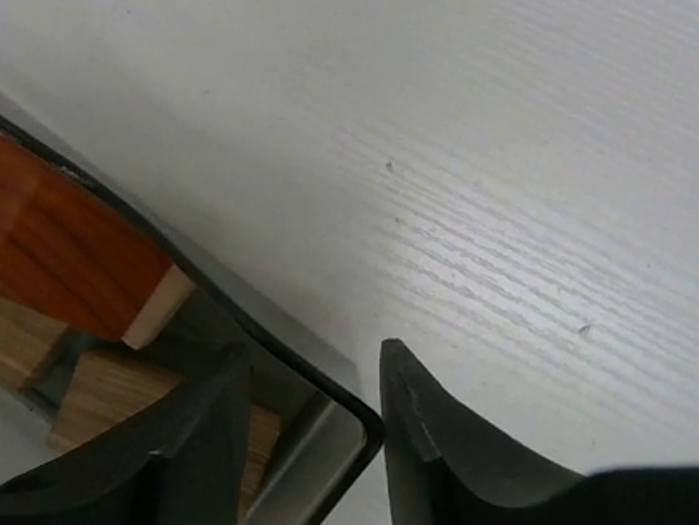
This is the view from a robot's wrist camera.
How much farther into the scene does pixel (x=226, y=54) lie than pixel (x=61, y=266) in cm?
Close to 4.1 centimetres.

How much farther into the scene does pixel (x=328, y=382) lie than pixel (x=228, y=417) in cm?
Close to 8.0 centimetres.

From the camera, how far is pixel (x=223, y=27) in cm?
Its depth is about 19.7 centimetres.

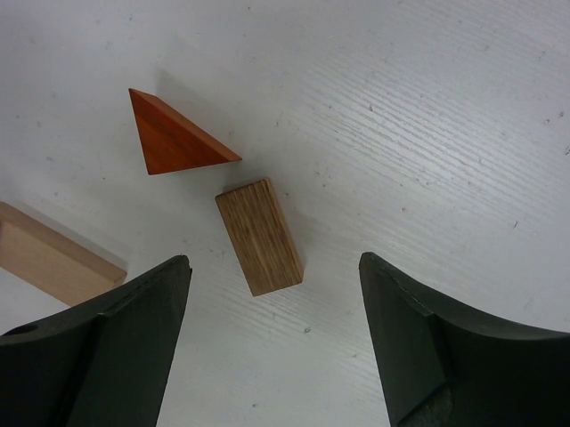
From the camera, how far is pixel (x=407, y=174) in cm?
Its depth is about 18.7 centimetres.

